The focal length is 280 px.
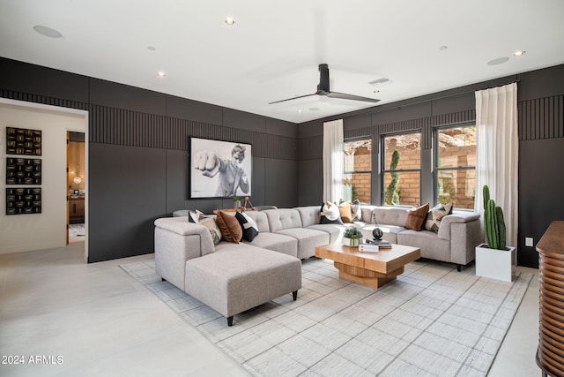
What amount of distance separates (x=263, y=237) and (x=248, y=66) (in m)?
2.44

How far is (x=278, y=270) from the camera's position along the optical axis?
2.69 metres

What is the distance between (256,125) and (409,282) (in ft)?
15.2

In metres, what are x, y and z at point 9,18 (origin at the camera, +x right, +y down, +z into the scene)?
(-2.72, -1.69, 2.79)

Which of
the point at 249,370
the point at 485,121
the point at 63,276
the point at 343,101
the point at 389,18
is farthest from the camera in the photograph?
the point at 343,101

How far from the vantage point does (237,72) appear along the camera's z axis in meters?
4.20

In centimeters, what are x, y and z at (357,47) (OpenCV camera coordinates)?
(92, -172, 340)

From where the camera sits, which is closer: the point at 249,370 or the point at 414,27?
the point at 249,370

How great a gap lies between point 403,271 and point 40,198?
20.8 feet

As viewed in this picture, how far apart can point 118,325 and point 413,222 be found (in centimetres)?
421

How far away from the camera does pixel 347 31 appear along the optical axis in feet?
9.96

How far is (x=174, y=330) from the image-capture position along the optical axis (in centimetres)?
233

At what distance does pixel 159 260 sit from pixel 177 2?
276cm

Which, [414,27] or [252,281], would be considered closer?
[252,281]

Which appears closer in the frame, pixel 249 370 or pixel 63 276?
pixel 249 370

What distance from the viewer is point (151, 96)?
196 inches

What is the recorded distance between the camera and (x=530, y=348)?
2.09 metres

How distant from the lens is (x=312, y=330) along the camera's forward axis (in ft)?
7.60

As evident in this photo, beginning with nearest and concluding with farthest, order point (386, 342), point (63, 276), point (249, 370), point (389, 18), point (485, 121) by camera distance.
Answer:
point (249, 370), point (386, 342), point (389, 18), point (63, 276), point (485, 121)

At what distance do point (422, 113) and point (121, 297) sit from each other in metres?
5.59

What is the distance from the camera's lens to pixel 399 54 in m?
3.60

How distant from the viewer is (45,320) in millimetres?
2477

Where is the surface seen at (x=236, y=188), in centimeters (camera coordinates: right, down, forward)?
(-99, 0, 611)
